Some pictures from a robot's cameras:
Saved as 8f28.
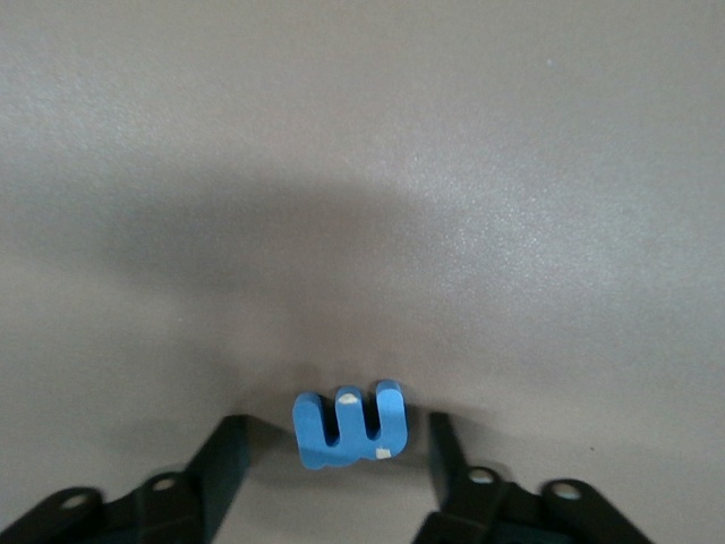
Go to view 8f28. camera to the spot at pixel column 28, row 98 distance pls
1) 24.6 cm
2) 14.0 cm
2
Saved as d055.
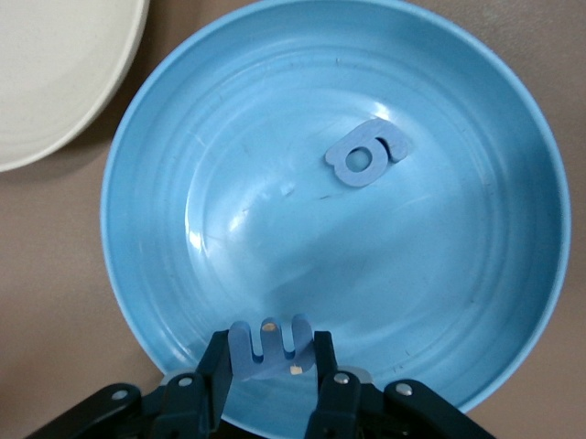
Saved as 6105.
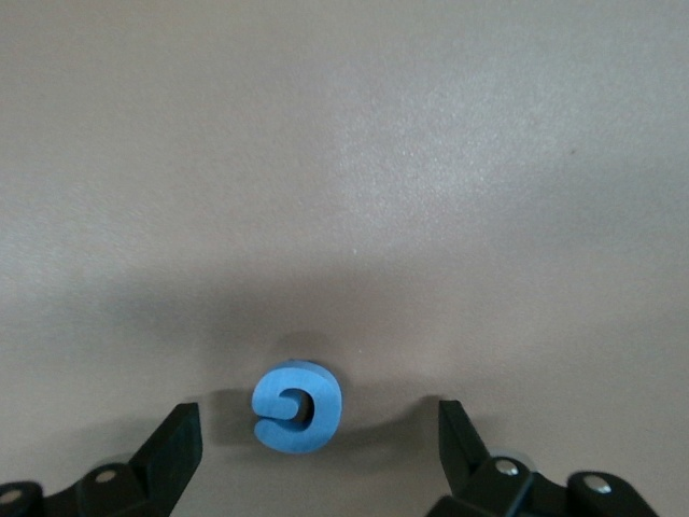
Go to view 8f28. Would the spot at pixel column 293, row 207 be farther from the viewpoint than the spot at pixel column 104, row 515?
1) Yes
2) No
1
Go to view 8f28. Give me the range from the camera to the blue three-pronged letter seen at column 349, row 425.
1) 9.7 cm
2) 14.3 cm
2
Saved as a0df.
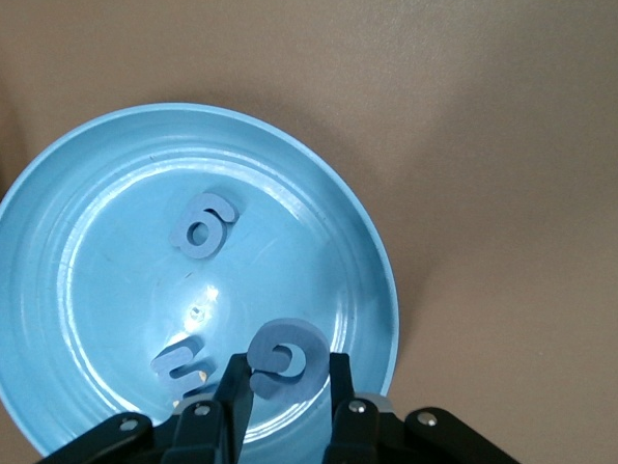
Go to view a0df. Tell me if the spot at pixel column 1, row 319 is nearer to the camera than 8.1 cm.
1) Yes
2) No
2
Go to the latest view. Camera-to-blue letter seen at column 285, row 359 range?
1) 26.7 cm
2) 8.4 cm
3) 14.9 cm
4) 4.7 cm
3
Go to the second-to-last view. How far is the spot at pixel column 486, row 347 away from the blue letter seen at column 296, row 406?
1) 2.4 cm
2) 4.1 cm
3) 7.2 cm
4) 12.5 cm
3
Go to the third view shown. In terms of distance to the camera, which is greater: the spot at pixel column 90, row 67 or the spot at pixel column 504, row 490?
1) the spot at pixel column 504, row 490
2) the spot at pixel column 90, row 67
2
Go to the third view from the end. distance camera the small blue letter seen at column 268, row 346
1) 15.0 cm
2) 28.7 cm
1
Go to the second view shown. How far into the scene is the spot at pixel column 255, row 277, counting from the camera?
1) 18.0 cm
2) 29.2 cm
1
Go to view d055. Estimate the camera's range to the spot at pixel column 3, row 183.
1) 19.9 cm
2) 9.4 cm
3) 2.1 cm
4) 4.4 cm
1
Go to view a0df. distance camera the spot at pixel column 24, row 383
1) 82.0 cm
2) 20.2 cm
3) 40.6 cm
2
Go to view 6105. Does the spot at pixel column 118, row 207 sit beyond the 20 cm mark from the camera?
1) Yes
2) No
2
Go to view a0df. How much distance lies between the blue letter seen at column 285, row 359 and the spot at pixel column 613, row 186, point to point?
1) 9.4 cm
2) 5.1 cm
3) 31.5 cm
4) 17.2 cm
4
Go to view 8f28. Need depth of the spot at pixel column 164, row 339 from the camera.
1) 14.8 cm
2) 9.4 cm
1
